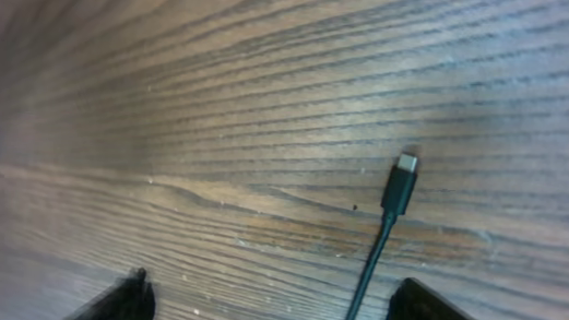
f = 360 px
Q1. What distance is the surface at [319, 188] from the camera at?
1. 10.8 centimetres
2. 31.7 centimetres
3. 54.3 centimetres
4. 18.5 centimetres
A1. 4

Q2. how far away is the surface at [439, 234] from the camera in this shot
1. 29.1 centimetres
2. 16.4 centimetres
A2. 2

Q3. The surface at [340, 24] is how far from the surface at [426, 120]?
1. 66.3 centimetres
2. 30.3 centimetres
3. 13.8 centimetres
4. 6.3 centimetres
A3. 4

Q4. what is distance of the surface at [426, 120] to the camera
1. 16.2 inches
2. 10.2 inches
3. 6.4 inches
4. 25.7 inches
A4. 3

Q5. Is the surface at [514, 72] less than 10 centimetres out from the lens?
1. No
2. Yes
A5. 1

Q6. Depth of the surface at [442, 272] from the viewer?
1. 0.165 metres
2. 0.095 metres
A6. 1

